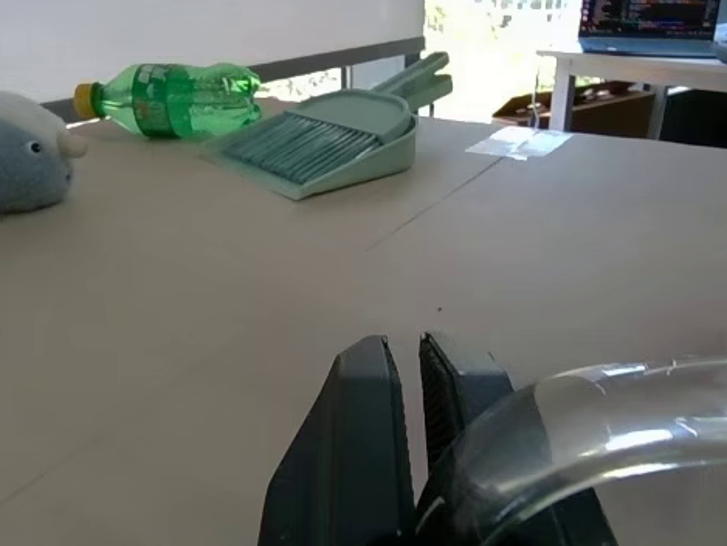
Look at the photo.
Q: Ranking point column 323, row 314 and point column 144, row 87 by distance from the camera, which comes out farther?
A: Point column 144, row 87.
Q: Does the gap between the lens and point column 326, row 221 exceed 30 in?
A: No.
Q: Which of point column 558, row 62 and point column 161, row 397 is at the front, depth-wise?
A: Point column 161, row 397.
